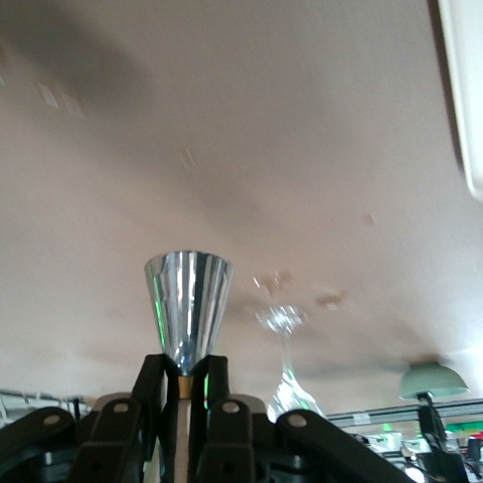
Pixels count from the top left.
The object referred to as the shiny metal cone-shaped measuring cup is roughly 1.6 inches long.
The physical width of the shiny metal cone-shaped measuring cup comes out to 1.2 inches.
